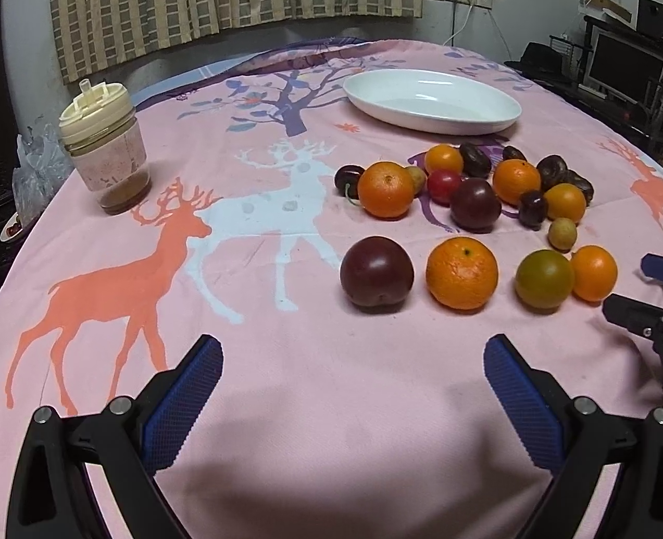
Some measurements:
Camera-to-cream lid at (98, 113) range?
approx. 21 centimeters
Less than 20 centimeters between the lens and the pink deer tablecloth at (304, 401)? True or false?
true
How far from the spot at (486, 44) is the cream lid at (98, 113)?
approx. 154 centimeters
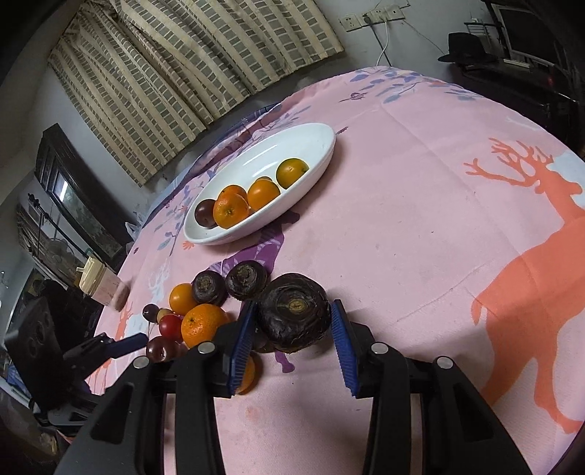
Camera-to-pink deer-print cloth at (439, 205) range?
approx. 14 centimeters
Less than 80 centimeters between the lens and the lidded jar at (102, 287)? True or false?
true
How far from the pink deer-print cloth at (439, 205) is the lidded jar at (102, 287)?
approx. 56 centimeters
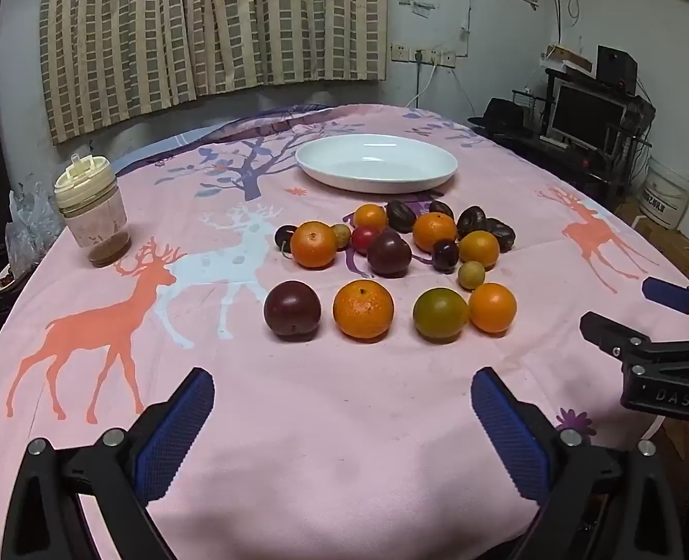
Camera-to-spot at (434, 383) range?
approx. 19 centimeters
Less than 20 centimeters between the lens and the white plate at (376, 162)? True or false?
false
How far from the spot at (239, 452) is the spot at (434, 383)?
approx. 13 centimeters
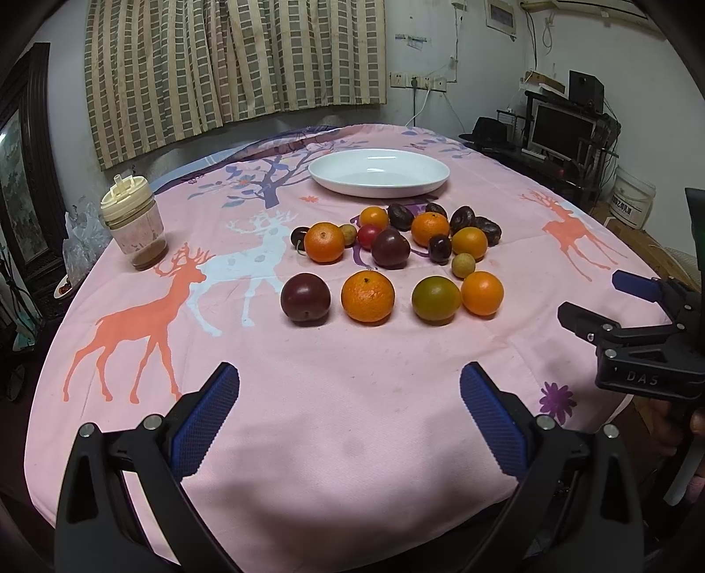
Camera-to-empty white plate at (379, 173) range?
approx. 50 centimeters
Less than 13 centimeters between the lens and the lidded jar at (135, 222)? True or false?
false
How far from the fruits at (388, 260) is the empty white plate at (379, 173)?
approx. 31 centimeters
